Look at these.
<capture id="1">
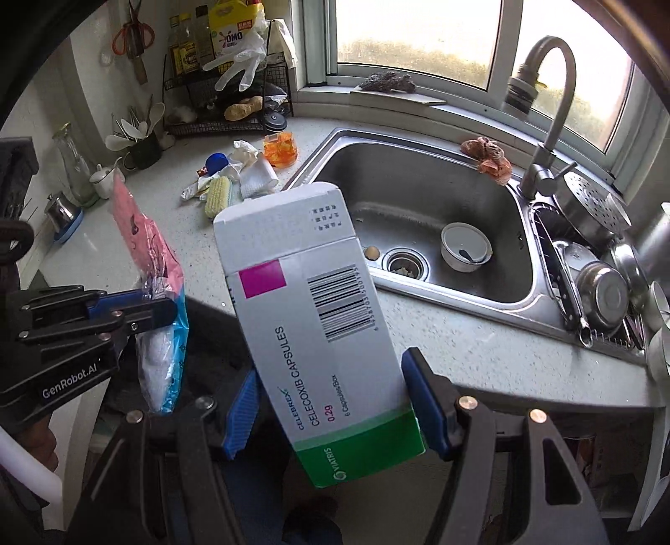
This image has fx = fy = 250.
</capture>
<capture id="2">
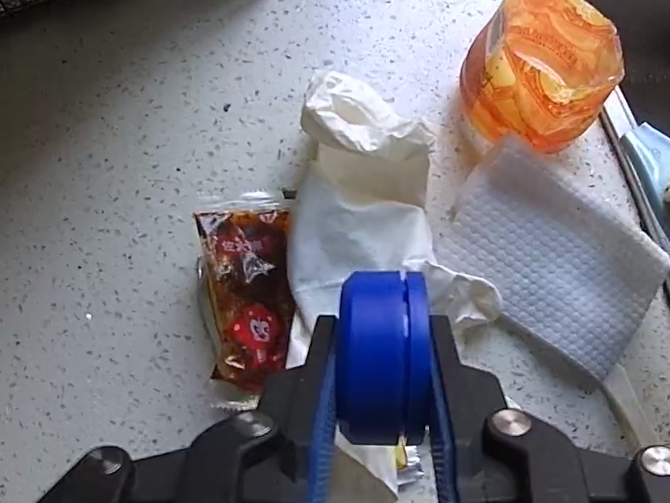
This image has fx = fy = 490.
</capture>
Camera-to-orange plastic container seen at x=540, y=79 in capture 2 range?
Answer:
Approx. 17 centimetres
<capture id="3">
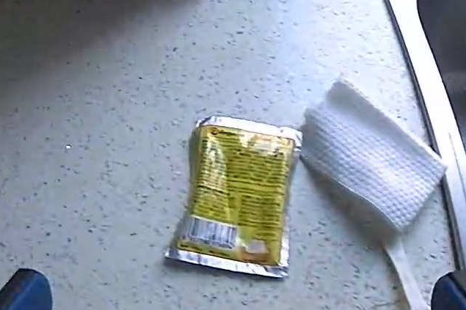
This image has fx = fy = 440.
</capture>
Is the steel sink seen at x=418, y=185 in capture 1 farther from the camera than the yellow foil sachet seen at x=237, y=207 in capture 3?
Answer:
Yep
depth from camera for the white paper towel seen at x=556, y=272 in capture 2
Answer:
Approx. 18 centimetres
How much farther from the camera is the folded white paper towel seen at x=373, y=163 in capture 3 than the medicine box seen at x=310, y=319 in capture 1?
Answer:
17 centimetres
